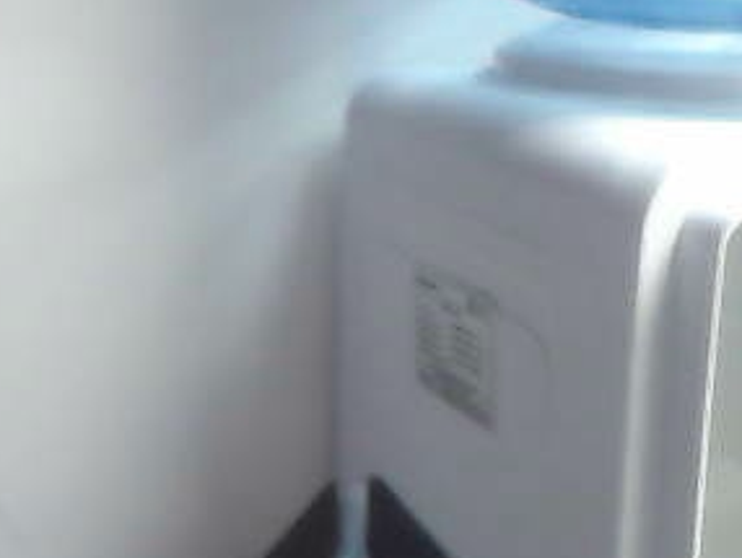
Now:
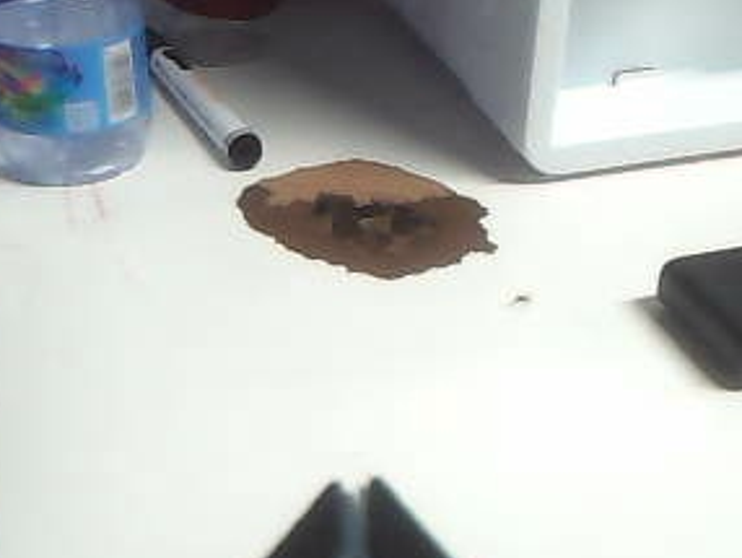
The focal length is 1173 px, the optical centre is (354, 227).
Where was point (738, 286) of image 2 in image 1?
out of view
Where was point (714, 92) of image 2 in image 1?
out of view
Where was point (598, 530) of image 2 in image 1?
out of view
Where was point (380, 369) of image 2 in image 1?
out of view
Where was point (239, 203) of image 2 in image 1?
out of view
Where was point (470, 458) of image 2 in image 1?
out of view
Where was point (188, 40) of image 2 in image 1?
out of view
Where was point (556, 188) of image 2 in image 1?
out of view
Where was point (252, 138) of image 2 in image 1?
out of view
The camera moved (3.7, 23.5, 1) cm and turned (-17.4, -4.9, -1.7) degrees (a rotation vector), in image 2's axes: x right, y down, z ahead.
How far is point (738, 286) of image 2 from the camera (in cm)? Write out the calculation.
In image 1: out of view, so can't triangulate
Depth by eye ≈ 38.2 cm
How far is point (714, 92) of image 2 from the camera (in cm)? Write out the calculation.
In image 1: out of view, so can't triangulate
Depth by eye ≈ 52.3 cm
